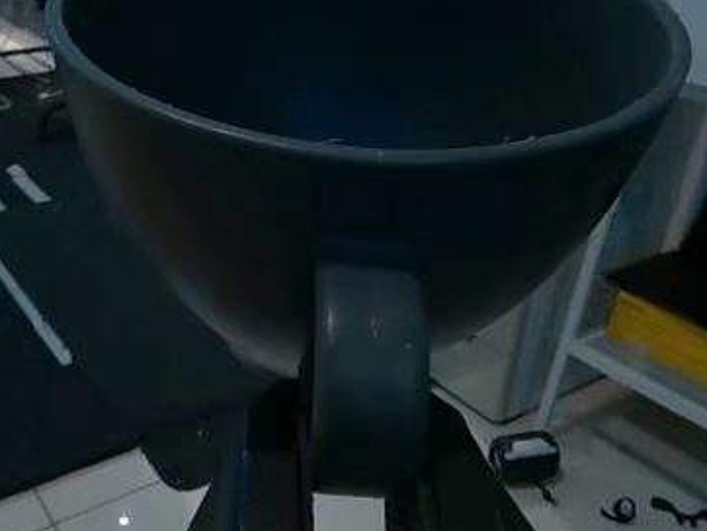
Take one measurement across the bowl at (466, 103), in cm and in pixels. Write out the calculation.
Real span ≈ 7.6 cm
Edge pixels: (95, 175), (690, 61)
Span in the image = √((690 − 95)² + (175 − 61)²) = 606 px
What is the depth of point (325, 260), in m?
0.09
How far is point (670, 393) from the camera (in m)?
1.05
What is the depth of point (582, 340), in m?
1.15
